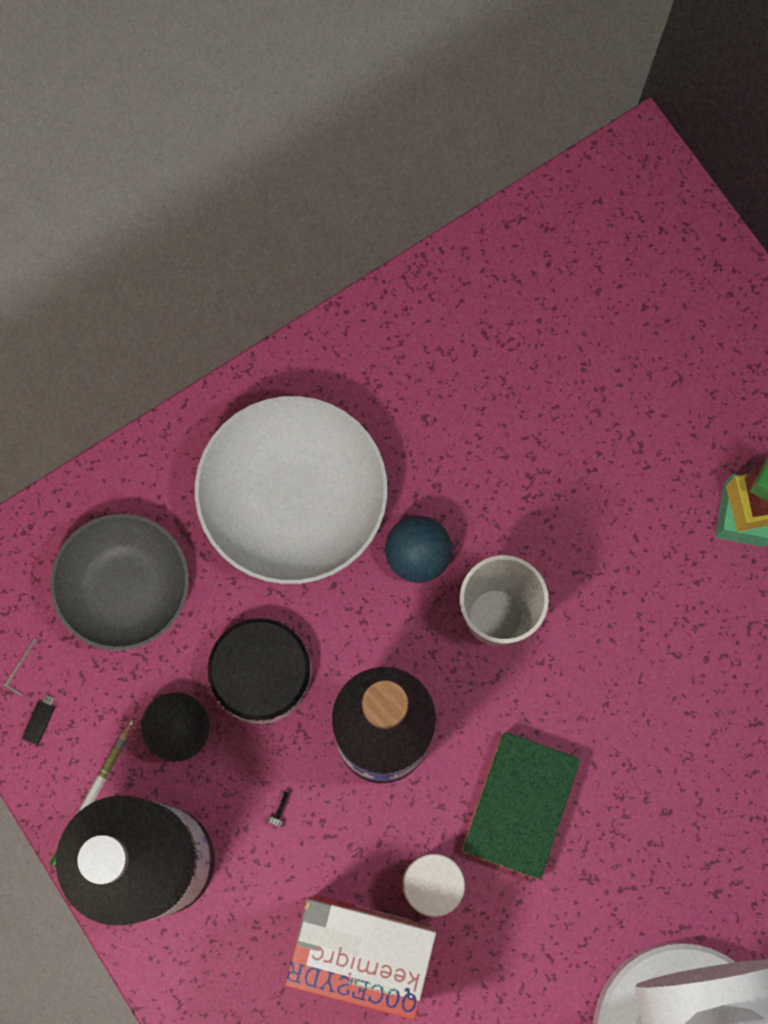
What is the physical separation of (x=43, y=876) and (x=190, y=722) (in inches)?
32.60

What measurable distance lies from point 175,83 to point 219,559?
1.086 metres

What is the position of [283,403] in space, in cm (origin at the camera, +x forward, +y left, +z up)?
(140.8, 8.5, 9.2)

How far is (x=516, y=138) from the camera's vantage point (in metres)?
2.281

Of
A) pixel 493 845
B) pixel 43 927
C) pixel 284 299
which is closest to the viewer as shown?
pixel 493 845

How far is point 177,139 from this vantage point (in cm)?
227.7

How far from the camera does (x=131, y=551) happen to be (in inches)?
55.86

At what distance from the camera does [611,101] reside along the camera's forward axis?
229.3 cm

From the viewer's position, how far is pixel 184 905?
50.93 inches

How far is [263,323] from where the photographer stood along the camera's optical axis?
2.223 m

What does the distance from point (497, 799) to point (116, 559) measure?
1.246 feet

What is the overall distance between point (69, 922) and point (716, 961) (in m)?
0.997

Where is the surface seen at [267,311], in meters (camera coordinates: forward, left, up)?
(2.227, 0.156, 0.268)

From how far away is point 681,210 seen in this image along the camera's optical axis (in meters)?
1.492

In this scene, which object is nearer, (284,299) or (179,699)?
(179,699)

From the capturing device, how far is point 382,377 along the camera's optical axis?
57.37 inches

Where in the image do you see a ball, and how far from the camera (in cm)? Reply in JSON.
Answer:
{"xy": [418, 549], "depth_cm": 136.8}

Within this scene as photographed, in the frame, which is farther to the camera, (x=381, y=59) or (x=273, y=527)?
(x=381, y=59)

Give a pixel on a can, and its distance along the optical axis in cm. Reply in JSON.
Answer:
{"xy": [259, 670], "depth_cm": 136.8}
